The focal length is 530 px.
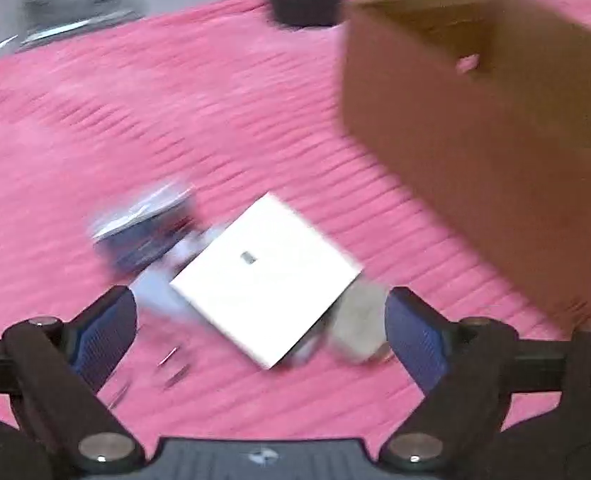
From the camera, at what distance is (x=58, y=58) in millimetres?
659

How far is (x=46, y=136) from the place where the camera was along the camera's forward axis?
1.743 ft

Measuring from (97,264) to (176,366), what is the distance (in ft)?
0.400

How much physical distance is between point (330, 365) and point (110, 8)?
2.327 ft

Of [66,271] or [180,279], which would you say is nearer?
[180,279]

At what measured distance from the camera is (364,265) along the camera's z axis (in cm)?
40.0

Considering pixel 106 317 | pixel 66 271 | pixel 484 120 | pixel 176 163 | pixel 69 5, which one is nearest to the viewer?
pixel 106 317

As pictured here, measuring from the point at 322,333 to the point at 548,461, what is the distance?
0.298m

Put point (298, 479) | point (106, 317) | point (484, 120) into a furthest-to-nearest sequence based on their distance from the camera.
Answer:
point (484, 120) > point (106, 317) > point (298, 479)

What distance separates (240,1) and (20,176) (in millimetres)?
502

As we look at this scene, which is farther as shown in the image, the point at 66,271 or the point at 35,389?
the point at 66,271

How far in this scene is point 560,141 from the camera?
0.282 meters

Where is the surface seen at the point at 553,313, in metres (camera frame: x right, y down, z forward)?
(0.178, 0.055, 0.335)

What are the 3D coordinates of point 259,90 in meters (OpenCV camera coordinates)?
(-0.041, -0.170, 0.586)

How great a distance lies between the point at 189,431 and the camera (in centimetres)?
30.4

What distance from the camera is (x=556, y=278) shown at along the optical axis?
0.323m

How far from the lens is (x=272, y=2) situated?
0.724 m

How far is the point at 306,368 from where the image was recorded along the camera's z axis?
338mm

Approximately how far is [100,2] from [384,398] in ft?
2.488

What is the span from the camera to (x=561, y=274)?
0.317 meters

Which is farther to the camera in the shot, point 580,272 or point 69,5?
point 69,5

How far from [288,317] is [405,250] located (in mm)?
123

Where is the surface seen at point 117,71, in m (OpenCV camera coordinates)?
(-0.226, -0.210, 0.618)
